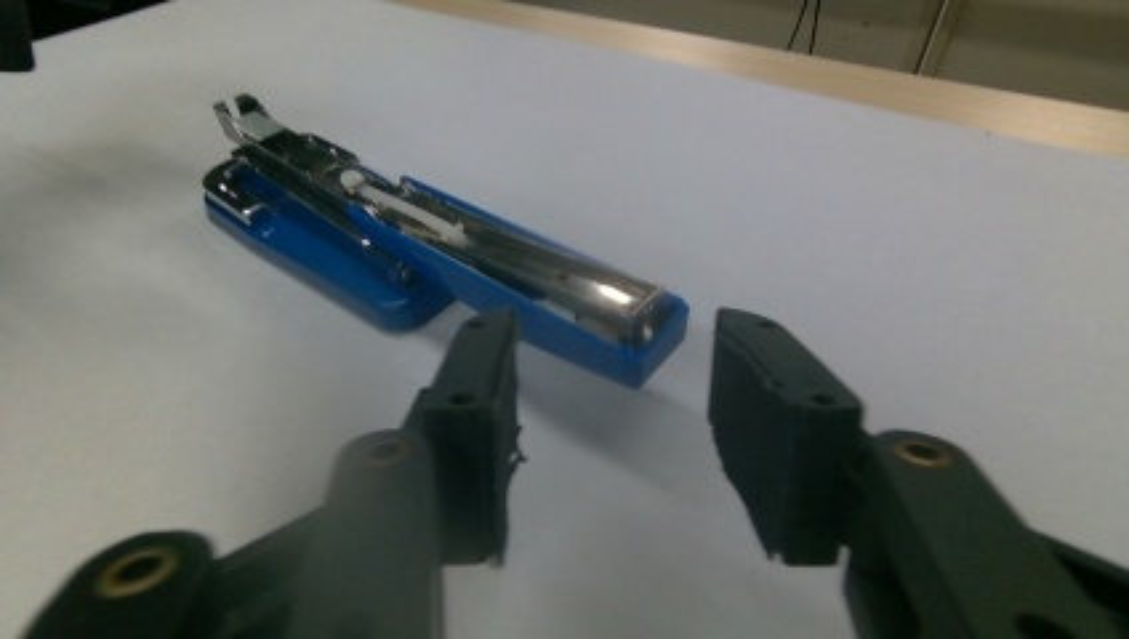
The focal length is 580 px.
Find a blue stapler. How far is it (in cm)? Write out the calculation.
Position in the image: (390, 246)
Edges: (399, 327), (459, 199)
Size in the image = √((459 - 399)² + (327 - 199)²) = 141 px
Physical size ≈ 4.5 cm
Distance = focal length × physical size / size in the image = 580 × 4.5 / 141 = 18.5 cm
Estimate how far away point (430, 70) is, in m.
0.34
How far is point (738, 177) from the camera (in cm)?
24.2
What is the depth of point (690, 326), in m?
0.18
